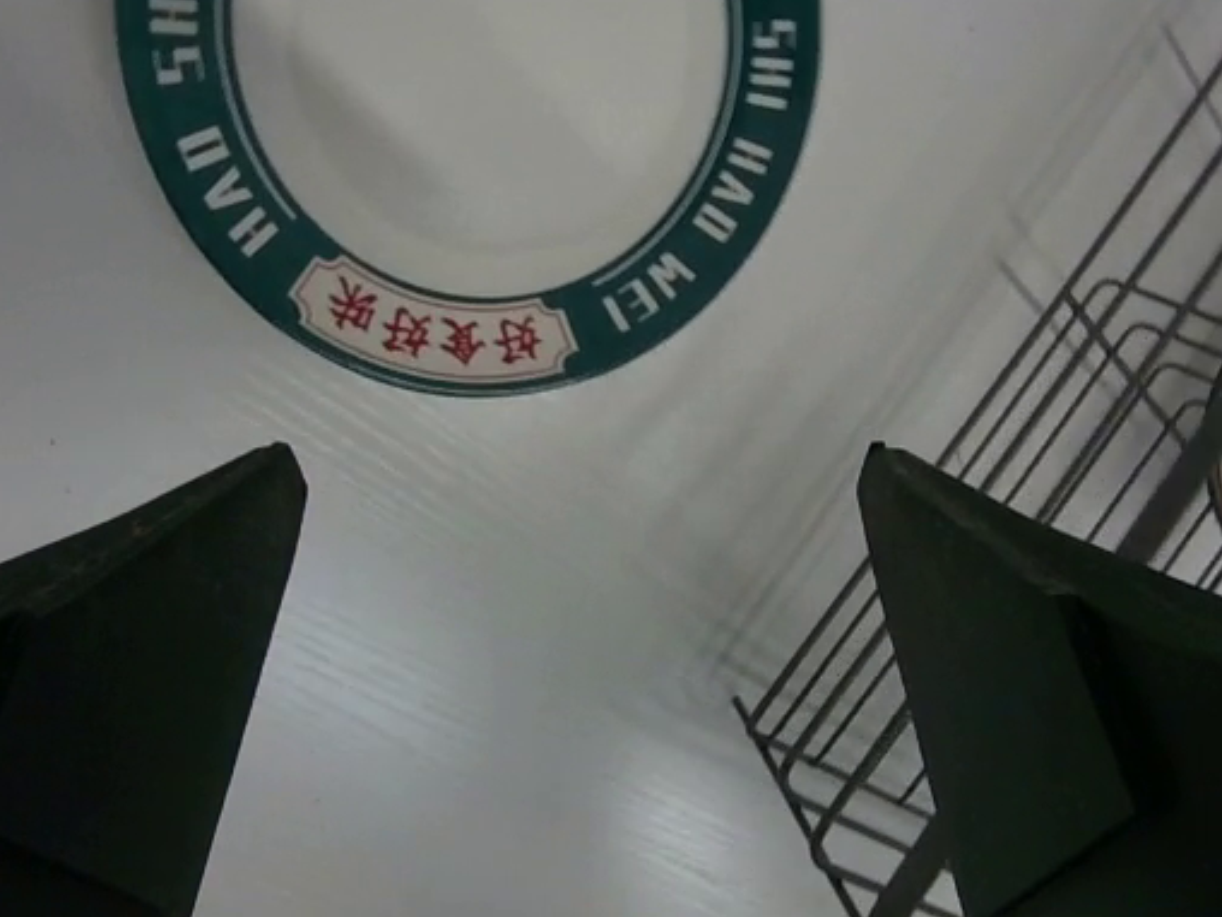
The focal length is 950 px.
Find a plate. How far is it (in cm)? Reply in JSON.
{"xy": [472, 34], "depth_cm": 23.8}
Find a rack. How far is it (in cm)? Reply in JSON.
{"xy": [1102, 427], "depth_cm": 39.4}
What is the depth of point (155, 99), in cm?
20.3
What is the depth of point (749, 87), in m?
0.272
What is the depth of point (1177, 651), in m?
0.068
